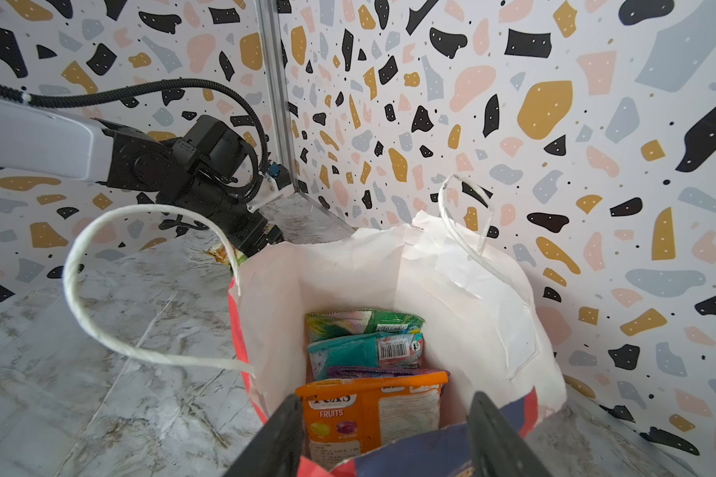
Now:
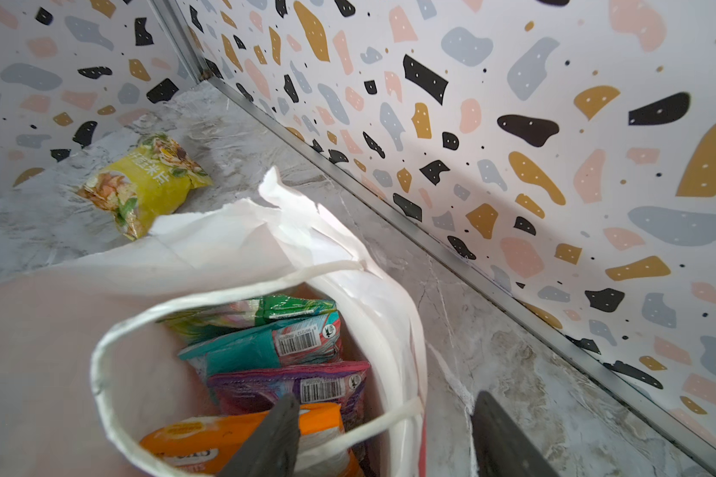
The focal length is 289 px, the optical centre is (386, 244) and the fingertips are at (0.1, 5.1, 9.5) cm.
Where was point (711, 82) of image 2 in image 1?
[649, 192]
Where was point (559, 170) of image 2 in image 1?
[573, 248]
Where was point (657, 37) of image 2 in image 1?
[615, 171]
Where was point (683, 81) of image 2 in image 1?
[634, 192]
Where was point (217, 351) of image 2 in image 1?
[336, 347]
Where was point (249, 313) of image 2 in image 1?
[364, 320]
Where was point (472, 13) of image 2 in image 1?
[510, 157]
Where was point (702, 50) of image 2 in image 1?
[639, 177]
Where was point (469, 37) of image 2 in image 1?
[508, 169]
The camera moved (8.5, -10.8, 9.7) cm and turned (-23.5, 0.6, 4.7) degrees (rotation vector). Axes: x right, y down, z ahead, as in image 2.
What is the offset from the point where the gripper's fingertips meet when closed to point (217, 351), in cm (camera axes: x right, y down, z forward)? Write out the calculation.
In image 1: (336, 347)
Lens distortion: small
Corrected for the turn = (336, 347) rotated by (23.5, -0.6, -4.7) degrees = (339, 228)
Parallax in y = 228 − 351 = -123 px
Pixels from centre = 228 − 244 = -16 px
Depth = (focal length × move down − pixels from centre × move ahead) / parallax = (289 × (-10.8) − (-16) × 9.7) / (-123) = (-3121.2 − (-155.2)) / (-123) = -2966 / (-123) = 24.1 cm
Right of the camera ≈ -14.1 cm
Down from the camera ≈ 8.3 cm
Offset = (right, down, depth) − fingertips = (-14.1, 8.3, 24.1) − (0.1, 5.1, 9.5) = (-14.2, 3.2, 14.6) cm
Would the fingertips close on that exact spot? no
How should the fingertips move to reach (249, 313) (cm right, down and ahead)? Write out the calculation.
In image 1: (364, 320)
Lens distortion: small
Corrected for the turn = (364, 320) rotated by (23.5, -0.6, -4.7) degrees = (363, 201)
Parallax in x = 363 − 249 = 114 px
Pixels from centre = 363 − 386 = -23 px
Depth = (focal length × move right − pixels from centre × move ahead) / parallax = (289 × 8.5 − (-23) × 9.7) / 114 = (2456.5 − (-223.1)) / 114 = 2679.6 / 114 = 23.5 cm
Right of the camera ≈ -11.2 cm
Down from the camera ≈ 5.2 cm
Offset = (right, down, depth) − fingertips = (-11.2, 5.2, 23.5) − (0.1, 5.1, 9.5) = (-11.3, 0.1, 14.0) cm
Would the fingertips close on that exact spot? no
